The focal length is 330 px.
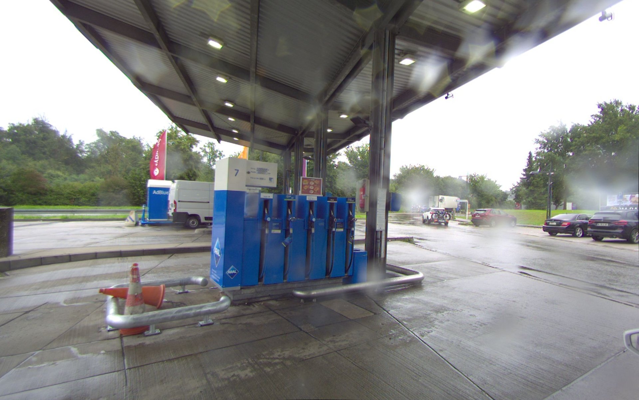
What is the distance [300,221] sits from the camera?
5249 mm

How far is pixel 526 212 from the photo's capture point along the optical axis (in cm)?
3950

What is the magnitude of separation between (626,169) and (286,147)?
4260 cm

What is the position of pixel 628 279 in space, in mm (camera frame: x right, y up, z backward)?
(6540, -1569, -6981)

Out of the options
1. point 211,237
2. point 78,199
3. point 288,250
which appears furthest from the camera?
point 78,199

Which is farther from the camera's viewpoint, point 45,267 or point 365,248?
point 45,267

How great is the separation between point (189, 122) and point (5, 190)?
91.6 ft

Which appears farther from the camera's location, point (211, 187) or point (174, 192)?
point (174, 192)

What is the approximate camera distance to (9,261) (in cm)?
685

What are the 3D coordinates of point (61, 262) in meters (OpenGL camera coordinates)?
(-5.68, -1.26, -7.15)

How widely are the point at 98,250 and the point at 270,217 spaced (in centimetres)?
569

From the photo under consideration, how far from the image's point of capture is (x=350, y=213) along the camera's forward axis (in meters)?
5.77

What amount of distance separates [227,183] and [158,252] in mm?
5228

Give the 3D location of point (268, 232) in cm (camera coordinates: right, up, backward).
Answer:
(-81, -43, -494)

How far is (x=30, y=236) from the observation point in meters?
11.7

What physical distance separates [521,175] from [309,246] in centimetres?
5059

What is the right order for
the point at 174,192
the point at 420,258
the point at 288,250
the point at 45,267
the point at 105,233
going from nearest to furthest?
the point at 288,250 < the point at 45,267 < the point at 420,258 < the point at 105,233 < the point at 174,192

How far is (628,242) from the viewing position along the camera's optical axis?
50.6 feet

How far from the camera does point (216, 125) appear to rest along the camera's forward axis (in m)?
20.8

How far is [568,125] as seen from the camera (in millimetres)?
47707

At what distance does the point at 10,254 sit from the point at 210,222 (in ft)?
19.4

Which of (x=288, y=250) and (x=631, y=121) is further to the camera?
(x=631, y=121)

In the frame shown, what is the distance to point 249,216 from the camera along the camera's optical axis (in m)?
4.80
